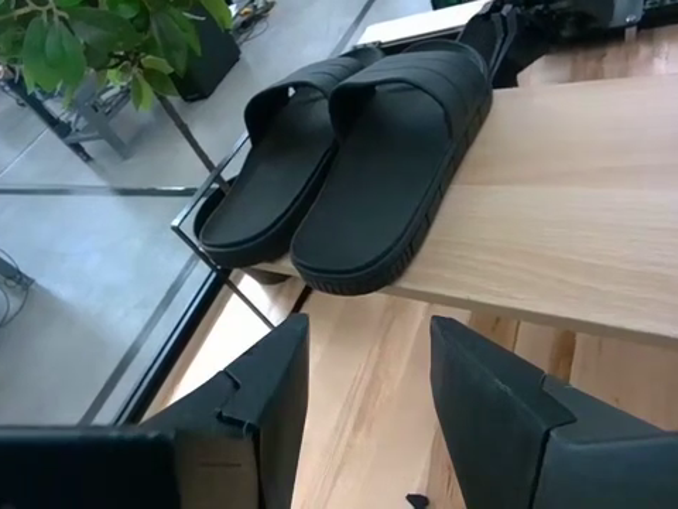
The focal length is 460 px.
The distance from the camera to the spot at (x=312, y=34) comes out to 3.4 m.
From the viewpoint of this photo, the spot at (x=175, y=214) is 2.5 m away.
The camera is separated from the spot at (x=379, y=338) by 0.4 m.
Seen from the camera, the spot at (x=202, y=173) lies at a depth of 2.6 m.
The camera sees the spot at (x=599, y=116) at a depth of 0.3 m.
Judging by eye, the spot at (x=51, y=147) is 4.0 m from the camera.
